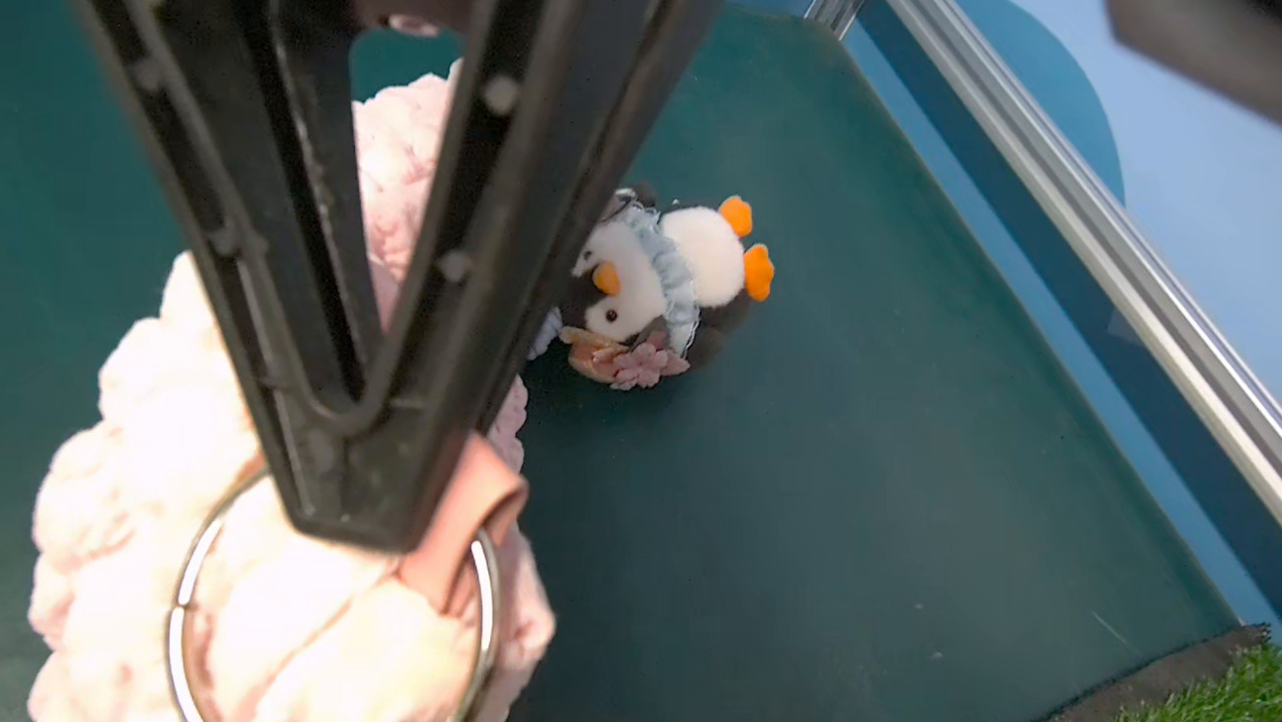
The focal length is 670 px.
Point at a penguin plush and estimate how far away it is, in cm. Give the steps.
Pixel: (669, 276)
Opposite edges: (658, 381), (677, 207)
Span in the image = √((677 − 658)² + (381 − 207)²) = 175 px
Real span ≈ 8.5 cm
Distance from the camera = focal length × real span ÷ span in the image = 670 × 8.5 ÷ 175 = 32.5 cm
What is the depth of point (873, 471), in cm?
39.9
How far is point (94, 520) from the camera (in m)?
0.12
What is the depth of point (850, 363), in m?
0.45
